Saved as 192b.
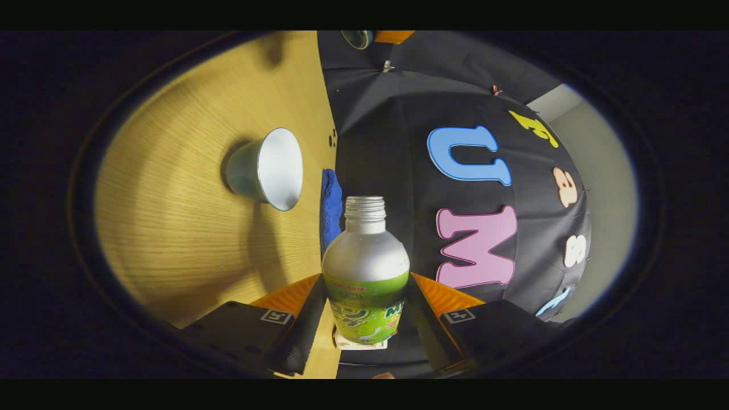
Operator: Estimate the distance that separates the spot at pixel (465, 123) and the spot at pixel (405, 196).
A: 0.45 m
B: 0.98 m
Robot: A
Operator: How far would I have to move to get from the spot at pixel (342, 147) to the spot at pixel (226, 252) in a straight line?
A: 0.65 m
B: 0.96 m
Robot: A
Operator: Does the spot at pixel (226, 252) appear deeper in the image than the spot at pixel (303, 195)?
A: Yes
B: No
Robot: B
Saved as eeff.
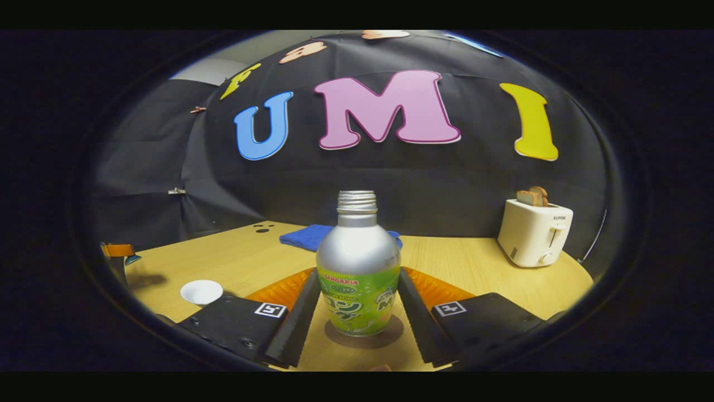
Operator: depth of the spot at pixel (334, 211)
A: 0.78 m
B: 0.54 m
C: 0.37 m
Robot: B
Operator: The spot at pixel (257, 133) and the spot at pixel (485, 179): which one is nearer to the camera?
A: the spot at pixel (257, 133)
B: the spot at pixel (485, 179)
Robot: B
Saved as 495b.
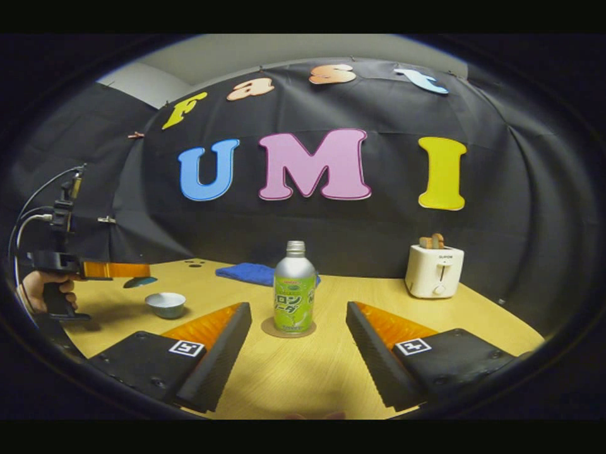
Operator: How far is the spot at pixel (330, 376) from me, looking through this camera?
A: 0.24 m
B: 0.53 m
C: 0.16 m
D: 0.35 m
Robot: C
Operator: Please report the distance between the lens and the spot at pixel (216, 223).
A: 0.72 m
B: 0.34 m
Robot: A
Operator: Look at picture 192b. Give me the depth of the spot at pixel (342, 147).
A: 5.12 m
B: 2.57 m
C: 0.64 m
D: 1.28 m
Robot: C
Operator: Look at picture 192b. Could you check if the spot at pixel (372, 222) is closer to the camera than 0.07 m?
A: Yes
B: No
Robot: B
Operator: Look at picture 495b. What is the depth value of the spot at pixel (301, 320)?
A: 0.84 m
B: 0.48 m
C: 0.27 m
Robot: C
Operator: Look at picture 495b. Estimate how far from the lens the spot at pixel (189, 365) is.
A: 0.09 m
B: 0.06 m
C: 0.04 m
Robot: C
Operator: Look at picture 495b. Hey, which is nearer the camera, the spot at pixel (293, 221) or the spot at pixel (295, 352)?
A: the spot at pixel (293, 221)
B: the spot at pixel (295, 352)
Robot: B
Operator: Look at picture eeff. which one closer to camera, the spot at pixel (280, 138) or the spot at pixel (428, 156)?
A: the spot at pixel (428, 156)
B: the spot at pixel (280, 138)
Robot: A
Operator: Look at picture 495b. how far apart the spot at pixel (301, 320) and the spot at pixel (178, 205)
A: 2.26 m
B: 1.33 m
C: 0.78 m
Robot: C
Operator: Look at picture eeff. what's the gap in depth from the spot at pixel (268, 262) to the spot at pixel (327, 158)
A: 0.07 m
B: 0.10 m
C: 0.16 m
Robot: B
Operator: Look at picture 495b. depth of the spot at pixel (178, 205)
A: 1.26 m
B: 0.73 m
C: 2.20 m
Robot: B
